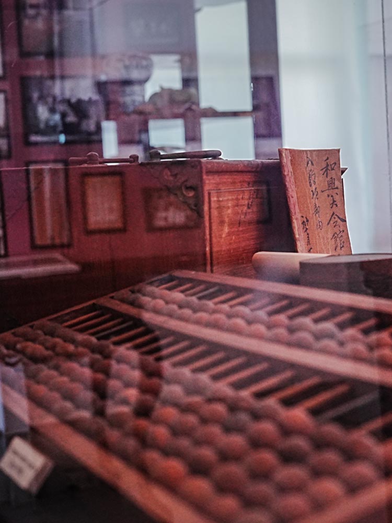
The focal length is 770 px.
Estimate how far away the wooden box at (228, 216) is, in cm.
145.0
